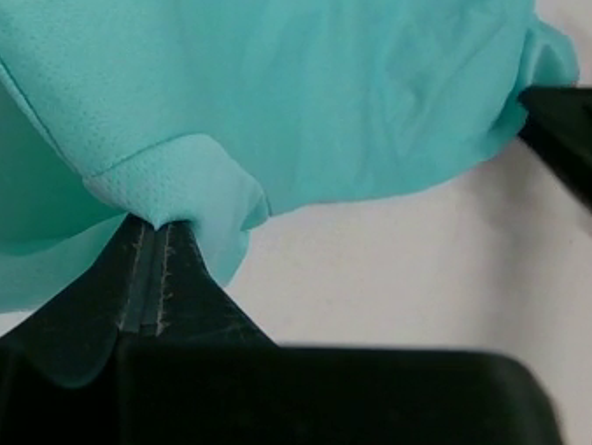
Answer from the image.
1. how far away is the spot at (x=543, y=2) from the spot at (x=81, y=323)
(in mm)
503 millimetres
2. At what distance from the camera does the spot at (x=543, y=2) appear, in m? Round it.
0.51 metres
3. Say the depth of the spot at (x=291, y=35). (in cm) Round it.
31 centimetres
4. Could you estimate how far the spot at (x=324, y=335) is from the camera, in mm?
387 millimetres
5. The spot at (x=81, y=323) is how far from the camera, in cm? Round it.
9 centimetres
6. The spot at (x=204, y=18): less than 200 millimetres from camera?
no
